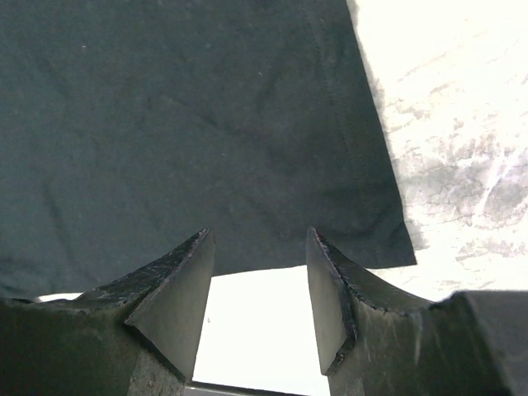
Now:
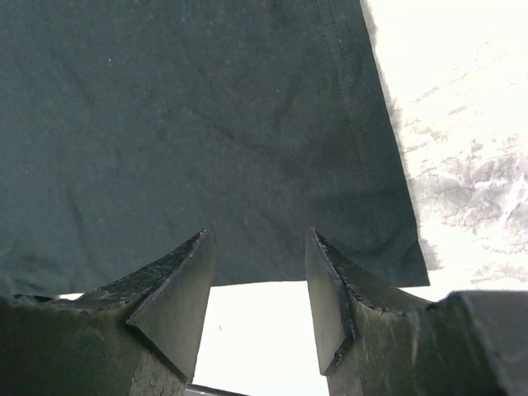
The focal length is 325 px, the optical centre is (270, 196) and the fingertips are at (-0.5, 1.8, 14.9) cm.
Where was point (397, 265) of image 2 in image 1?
[385, 246]
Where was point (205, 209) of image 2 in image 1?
[189, 200]
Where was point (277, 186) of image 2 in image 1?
[262, 172]
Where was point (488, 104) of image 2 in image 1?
[469, 81]
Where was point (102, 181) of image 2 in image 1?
[80, 174]
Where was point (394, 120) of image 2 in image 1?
[378, 100]
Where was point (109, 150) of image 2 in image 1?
[86, 142]
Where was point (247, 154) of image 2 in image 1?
[231, 140]
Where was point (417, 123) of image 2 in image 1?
[400, 102]
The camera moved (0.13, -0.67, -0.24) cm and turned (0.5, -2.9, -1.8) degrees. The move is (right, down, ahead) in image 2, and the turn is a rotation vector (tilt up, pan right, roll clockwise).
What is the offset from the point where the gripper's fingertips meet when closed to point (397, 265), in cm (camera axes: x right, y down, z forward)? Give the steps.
Match in image 1: (385, 246)
Lens distortion: small
Corrected for the turn = (385, 246) rotated by (-0.5, 2.9, 1.8) degrees = (402, 254)
Shift in y = 254 - 265 = -11 px
Pixels from centre = 254 - 196 = 58 px
Depth = (focal length × move down - pixels from centre × move ahead) / shift = (325 × (-0.67) - 58 × (-0.24)) / (-11) = (-217.75 - (-13.92)) / (-11) = -203.83 / (-11) = 18.5 cm
Right of the camera = (x - centre x) × depth / focal length = (397 - 270) × 18.5 / 325 = 7.2 cm
Down from the camera = (y - centre y) × depth / focal length = (265 - 196) × 18.5 / 325 = 3.9 cm
Offset = (right, down, depth) - fingertips = (7.2, 3.9, 18.5) - (-0.5, 1.8, 14.9) = (7.7, 2.1, 3.6) cm
Would closing now pinch that exact spot? no
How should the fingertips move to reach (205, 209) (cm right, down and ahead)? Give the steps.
Match in image 1: (189, 200)
Lens distortion: small
Corrected for the turn = (189, 200) rotated by (-0.5, 2.9, 1.8) degrees = (206, 201)
Shift in y = 201 - 209 = -8 px, too small to triangulate
Estimated depth ≈ 23.1 cm
Right of the camera = (x - centre x) × depth / focal length = (205 - 270) × 23.1 / 325 = -4.6 cm
Down from the camera = (y - centre y) × depth / focal length = (209 - 196) × 23.1 / 325 = 0.9 cm
Offset = (right, down, depth) - fingertips = (-4.6, 0.9, 23.1) - (-0.5, 1.8, 14.9) = (-4.1, -0.9, 8.2) cm
Would closing now pinch that exact spot? no
